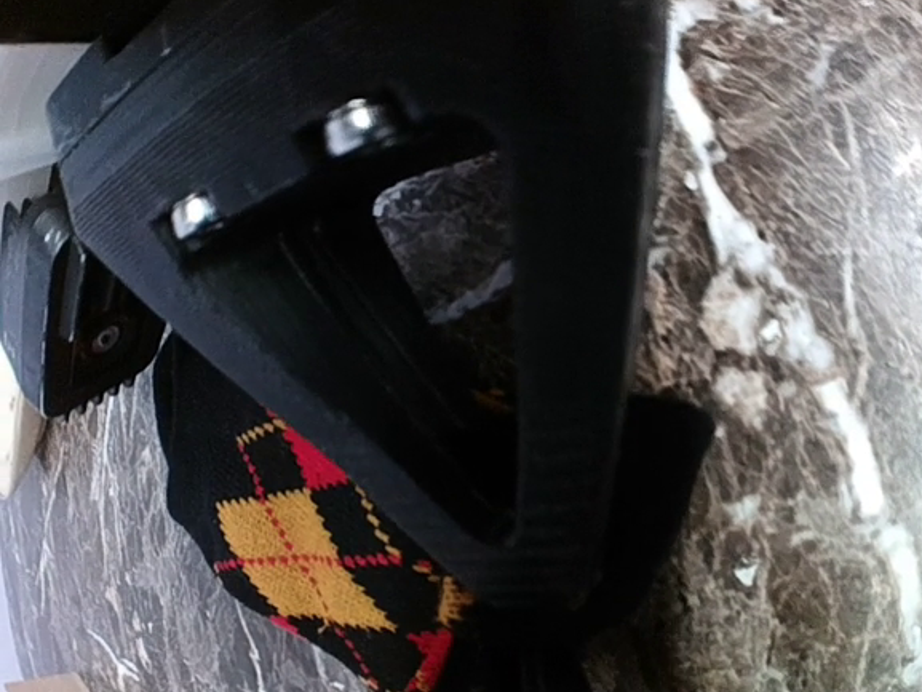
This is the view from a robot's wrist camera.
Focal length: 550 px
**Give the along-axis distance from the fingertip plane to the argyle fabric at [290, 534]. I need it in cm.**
About 2.8 centimetres, forward only.

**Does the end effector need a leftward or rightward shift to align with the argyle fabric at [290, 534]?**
Looks like left.

